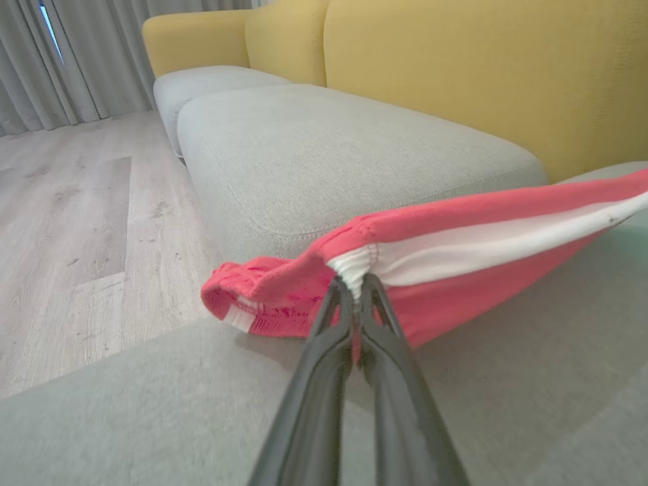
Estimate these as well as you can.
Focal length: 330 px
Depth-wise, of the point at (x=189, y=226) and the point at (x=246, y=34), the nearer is the point at (x=189, y=226).
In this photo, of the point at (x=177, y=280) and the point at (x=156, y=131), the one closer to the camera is the point at (x=177, y=280).
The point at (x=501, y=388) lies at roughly 6.3 inches from the camera.
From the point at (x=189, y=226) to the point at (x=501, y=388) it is 44.4 inches.
